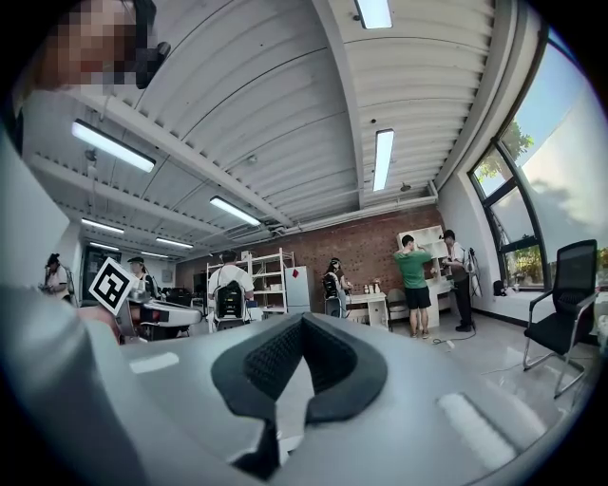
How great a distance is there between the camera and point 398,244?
110.20 inches

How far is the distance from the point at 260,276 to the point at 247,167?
243.9 cm

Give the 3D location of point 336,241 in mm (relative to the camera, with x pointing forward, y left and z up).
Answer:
(3379, -796, 16)

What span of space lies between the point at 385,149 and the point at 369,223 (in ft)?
6.67

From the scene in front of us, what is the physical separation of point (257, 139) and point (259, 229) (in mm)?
2357

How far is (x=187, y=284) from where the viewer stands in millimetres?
4744

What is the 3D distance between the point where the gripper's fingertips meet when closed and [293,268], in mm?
2976

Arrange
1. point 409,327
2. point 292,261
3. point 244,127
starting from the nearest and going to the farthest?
point 244,127 → point 409,327 → point 292,261

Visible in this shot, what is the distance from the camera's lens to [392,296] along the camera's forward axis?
253.3 cm

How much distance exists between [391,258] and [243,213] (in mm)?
3182

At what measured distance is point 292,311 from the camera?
2861 millimetres

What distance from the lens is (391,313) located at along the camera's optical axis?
253.7 cm

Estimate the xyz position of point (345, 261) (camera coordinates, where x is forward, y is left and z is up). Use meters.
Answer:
(3.216, -0.964, -0.446)

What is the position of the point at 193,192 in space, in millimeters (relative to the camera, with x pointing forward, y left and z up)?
(2100, 1958, 891)

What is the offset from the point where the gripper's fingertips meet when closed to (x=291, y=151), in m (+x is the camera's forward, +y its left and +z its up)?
(1.620, 0.159, 1.272)

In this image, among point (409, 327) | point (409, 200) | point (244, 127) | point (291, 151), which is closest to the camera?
point (244, 127)

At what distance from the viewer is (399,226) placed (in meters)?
2.92

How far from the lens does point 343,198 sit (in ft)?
9.97

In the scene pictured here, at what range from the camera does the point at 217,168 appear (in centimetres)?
173.0

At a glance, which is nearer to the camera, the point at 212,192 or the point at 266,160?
the point at 266,160

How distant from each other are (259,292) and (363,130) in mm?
3593

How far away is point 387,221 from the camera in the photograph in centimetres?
304.1

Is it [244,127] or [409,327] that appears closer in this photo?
[244,127]

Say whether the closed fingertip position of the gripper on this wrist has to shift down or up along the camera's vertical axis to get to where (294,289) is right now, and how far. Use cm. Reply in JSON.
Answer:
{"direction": "down", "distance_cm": 96.0}

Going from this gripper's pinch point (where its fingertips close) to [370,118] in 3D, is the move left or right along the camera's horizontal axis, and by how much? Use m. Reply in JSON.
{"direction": "right", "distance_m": 0.783}

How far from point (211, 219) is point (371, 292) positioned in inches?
160.37
